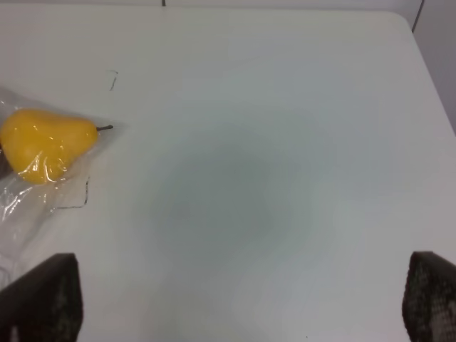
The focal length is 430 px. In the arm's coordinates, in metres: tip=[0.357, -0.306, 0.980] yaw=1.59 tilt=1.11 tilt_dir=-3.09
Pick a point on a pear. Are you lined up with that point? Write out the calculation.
Pear: pixel (45, 142)
Where the gripper would land if lowered vertically: below the picture
Offset right in the picture: about -0.196 m
Offset up in the picture: about 0.252 m
Picture right, in the arm's axes = (cos(yaw), sin(yaw)) = (cos(1.59), sin(1.59)) = (-0.019, 1.000)
Picture up, in the arm's axes = (-sin(yaw), cos(yaw)) = (-1.000, -0.019)
Move = offset right * picture right + offset up * picture up = -0.196 * (-0.019, 1.000) + 0.252 * (-1.000, -0.019) = (-0.248, -0.201) m
New position = tip + move = (0.357, -0.306) + (-0.248, -0.201) = (0.109, -0.507) m
Length of the move = sqrt((-0.248)^2 + (-0.201)^2) = 0.319 m
Lined up (within 0.02 m)? 0.319 >= 0.02, so no
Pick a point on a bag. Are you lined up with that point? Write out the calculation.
Bag: pixel (28, 192)
Where the gripper would land if lowered vertically: below the picture
Offset right in the picture: about -0.227 m
Offset up in the picture: about 0.229 m
Picture right, in the arm's axes = (cos(yaw), sin(yaw)) = (cos(1.59), sin(1.59)) = (-0.019, 1.000)
Picture up, in the arm's axes = (-sin(yaw), cos(yaw)) = (-1.000, -0.019)
Move = offset right * picture right + offset up * picture up = -0.227 * (-0.019, 1.000) + 0.229 * (-1.000, -0.019) = (-0.225, -0.231) m
New position = tip + move = (0.357, -0.306) + (-0.225, -0.231) = (0.132, -0.537) m
Length of the move = sqrt((-0.225)^2 + (-0.231)^2) = 0.322 m
Lined up (within 0.02 m)? 0.322 >= 0.02, so no
